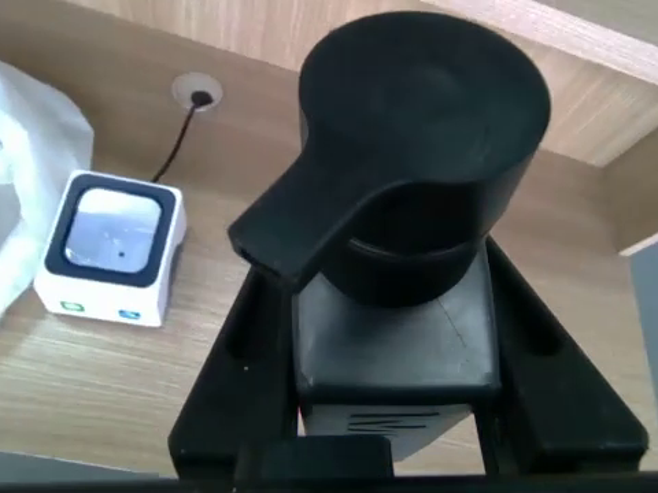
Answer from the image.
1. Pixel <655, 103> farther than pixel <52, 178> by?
approx. 8.2 centimeters
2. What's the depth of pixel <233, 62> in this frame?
approx. 48.2 centimeters
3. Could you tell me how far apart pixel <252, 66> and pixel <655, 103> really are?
approx. 43.4 centimeters
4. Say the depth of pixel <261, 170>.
approx. 43.6 centimeters
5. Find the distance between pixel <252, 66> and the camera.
approx. 48.6 centimeters
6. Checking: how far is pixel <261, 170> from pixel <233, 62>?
approx. 13.8 centimeters
